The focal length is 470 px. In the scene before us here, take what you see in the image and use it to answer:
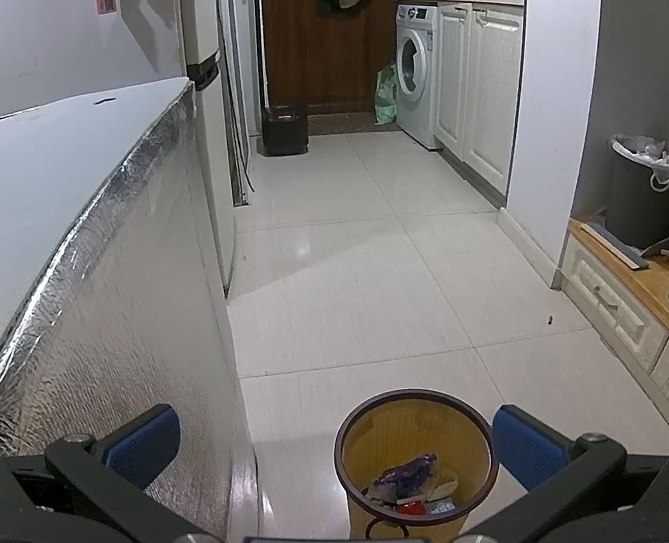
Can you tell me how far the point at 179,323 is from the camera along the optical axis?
0.378 metres

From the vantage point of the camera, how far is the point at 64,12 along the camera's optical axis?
0.887 meters

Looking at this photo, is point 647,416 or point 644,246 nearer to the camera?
point 647,416

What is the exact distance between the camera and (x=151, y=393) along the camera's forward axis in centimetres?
27.3

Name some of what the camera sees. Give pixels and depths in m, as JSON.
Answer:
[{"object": "yellow wastebasket", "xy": [416, 461], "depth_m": 0.727}, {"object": "tiled floor", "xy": [369, 293], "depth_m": 1.453}]

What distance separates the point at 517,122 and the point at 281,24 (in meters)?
1.920

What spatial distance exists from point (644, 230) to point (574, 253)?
0.820ft

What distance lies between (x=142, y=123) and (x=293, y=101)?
2956 mm

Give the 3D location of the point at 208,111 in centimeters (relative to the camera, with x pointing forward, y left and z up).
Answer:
(124.0, 35.1, 44.9)

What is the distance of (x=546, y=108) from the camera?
1.368 metres

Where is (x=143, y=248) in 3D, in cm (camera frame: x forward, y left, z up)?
(29.4, 12.6, 1.6)

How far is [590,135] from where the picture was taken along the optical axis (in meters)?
1.169

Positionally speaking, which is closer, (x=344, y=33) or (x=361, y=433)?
(x=361, y=433)

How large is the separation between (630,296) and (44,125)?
4.207 feet

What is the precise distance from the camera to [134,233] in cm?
27.6

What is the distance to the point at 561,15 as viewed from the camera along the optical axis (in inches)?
45.83

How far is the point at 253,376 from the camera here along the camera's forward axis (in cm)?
116.0

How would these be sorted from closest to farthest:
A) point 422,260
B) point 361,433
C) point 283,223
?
point 361,433
point 422,260
point 283,223
